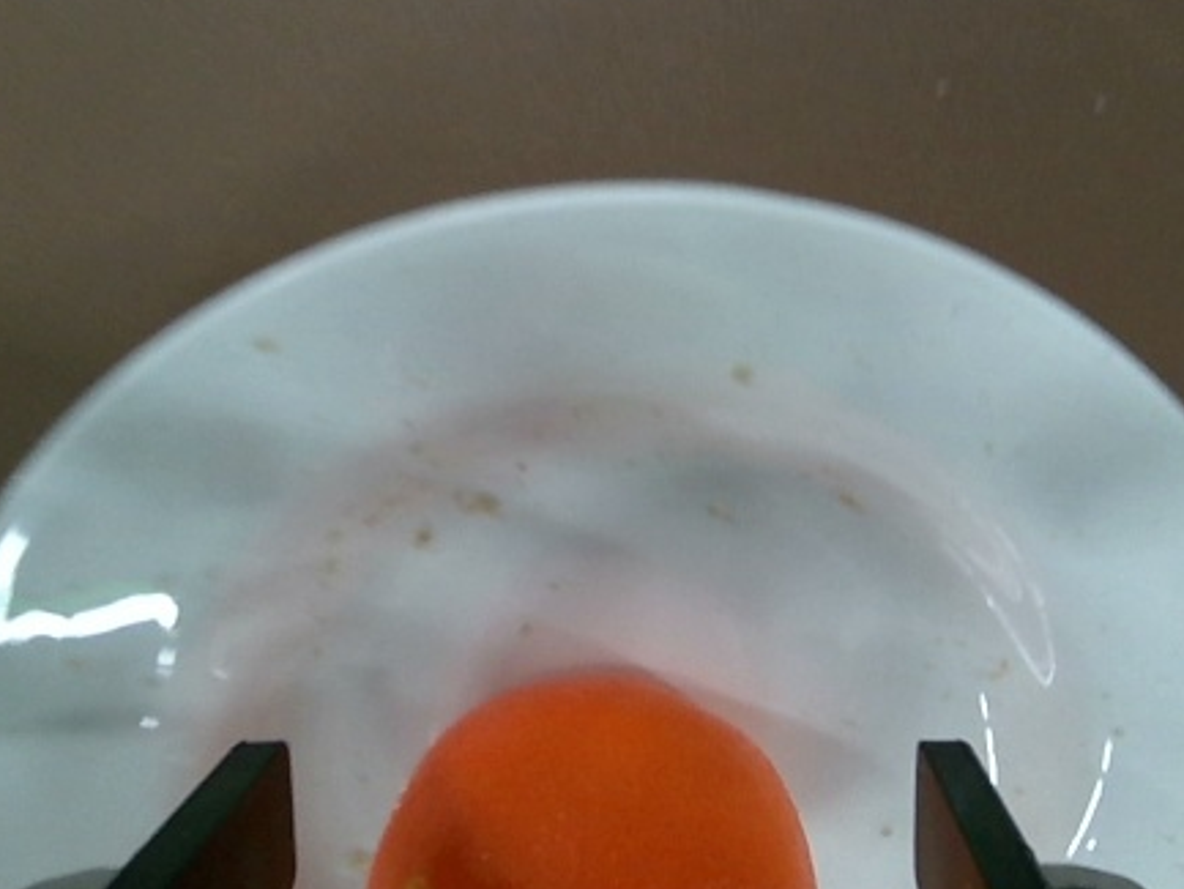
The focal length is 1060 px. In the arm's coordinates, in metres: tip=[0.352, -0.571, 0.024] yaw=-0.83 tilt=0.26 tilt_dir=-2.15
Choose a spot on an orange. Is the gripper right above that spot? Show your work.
Orange: pixel (594, 846)
Where the gripper would land: (606, 765)
Error right in the image ≈ -0.002 m
Error up in the image ≈ 0.003 m
Image right, in the arm's axes = (cos(yaw), sin(yaw)) = (cos(-0.83), sin(-0.83)) = (0.675, -0.738)
Image up, in the arm's axes = (-sin(yaw), cos(yaw)) = (0.738, 0.675)
Move = error right · image right + error up · image up = -0.002 · (0.675, -0.738) + 0.003 · (0.738, 0.675) = (0.001, 0.004) m
Target = tip + move = (0.352, -0.571) + (0.001, 0.004) = (0.353, -0.567) m
Length of the move = √(0.001² + 0.004²) = 0.004 m
Lined up (within 0.02 m)? 0.004 < 0.02, so yes
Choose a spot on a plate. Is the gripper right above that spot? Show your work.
Plate: pixel (769, 449)
Where the gripper would land: (606, 765)
Error right in the image ≈ 0.028 m
Error up in the image ≈ 0.042 m
Image right, in the arm's axes = (cos(yaw), sin(yaw)) = (cos(-0.83), sin(-0.83)) = (0.675, -0.738)
Image up, in the arm's axes = (-sin(yaw), cos(yaw)) = (0.738, 0.675)
Move = error right · image right + error up · image up = 0.028 · (0.675, -0.738) + 0.042 · (0.738, 0.675) = (0.050, 0.008) m
Target = tip + move = (0.352, -0.571) + (0.050, 0.008) = (0.402, -0.563) m
Length of the move = √(0.050² + 0.008²) = 0.051 m
Lined up (within 0.02 m)? 0.051 ≥ 0.02, so no
